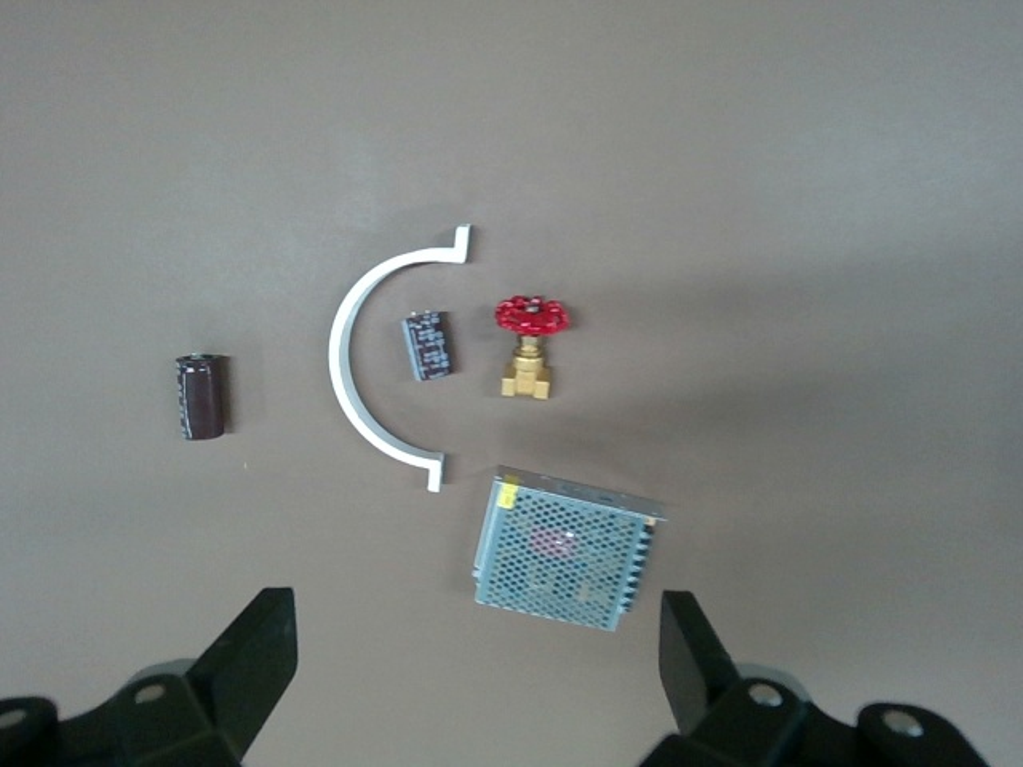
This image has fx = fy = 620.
Ignoring the half of the frame that the dark electrolytic capacitor at x=200, y=371 is missing from, which half remains to look at, right or left? left
Suppose a robot labels objects in order along a horizontal pass, and the dark electrolytic capacitor at x=200, y=371 gets a later label than the red valve at x=523, y=315. Did it start at the right or left? right
